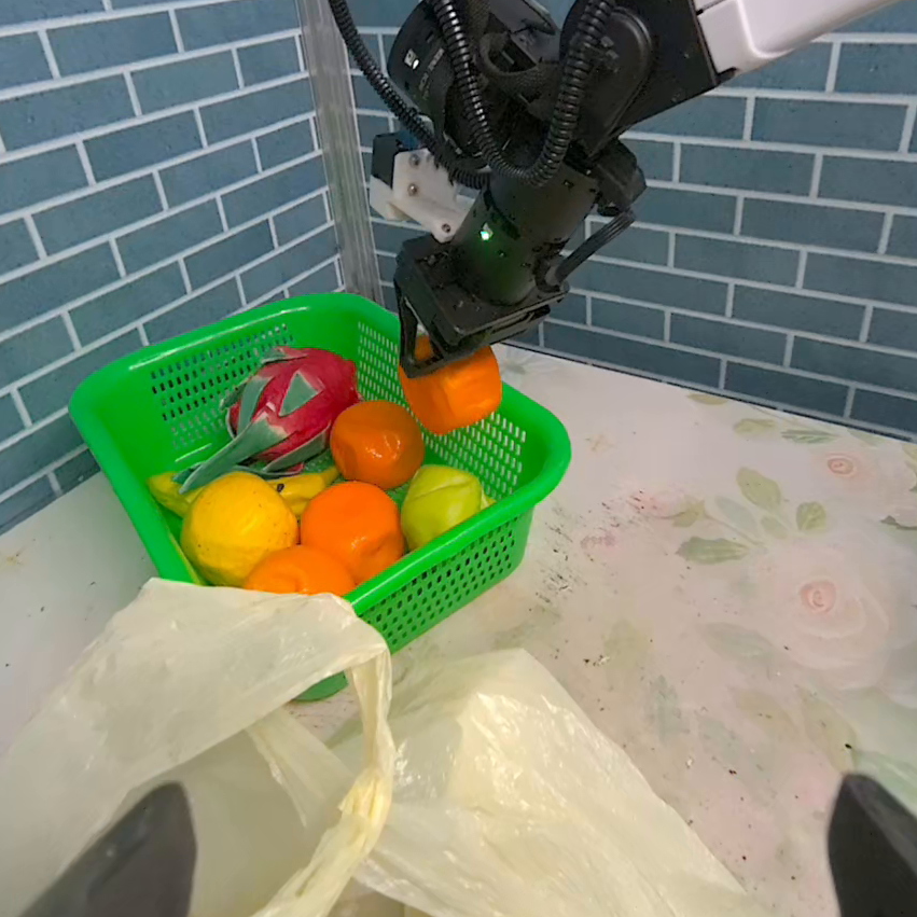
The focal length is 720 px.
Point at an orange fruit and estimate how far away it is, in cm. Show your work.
Pixel: (378, 443)
Edge pixels: (331, 445), (424, 445)
Size in the image = 424 - 331 = 93 px
Actual size ≈ 7.5 cm
Depth = focal length × actual size / size in the image = 720 × 7.5 / 93 = 58.1 cm
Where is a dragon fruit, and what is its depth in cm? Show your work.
Pixel: (286, 406)
Edge pixels: (227, 401), (316, 457)
Size in the image = √((316 - 227)² + (457 - 401)²) = 105 px
Actual size ≈ 8.3 cm
Depth = focal length × actual size / size in the image = 720 × 8.3 / 105 = 56.9 cm
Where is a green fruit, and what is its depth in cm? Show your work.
Pixel: (443, 497)
Edge pixels: (400, 520), (472, 476)
Size in the image = √((472 - 400)² + (520 - 476)²) = 84 px
Actual size ≈ 5.7 cm
Depth = focal length × actual size / size in the image = 720 × 5.7 / 84 = 48.9 cm
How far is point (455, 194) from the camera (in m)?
0.424
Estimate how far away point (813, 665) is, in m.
0.463
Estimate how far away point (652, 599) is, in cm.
51.4
